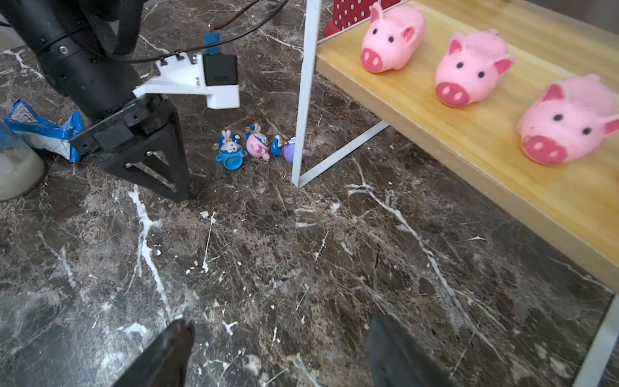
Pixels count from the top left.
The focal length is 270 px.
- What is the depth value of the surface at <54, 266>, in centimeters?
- 24.3 centimeters
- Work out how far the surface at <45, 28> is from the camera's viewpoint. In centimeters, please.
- 16.4 centimeters
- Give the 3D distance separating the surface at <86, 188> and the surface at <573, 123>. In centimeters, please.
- 41.6 centimeters
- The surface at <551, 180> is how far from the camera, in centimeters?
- 14.1 centimeters
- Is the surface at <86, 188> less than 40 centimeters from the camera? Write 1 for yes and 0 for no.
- 1
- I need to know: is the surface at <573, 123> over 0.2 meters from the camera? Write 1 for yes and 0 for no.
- 0
